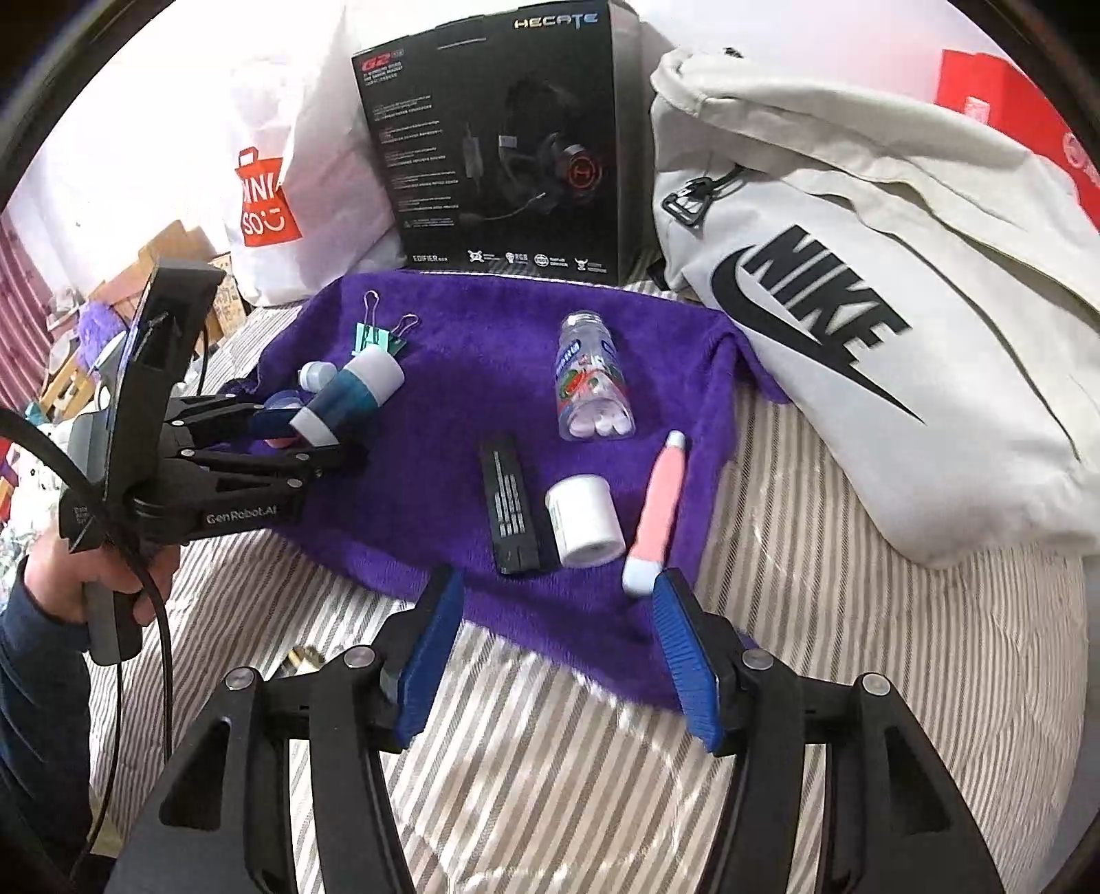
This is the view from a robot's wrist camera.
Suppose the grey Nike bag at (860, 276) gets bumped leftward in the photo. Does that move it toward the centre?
yes
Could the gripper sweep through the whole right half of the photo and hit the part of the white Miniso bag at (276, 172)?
no
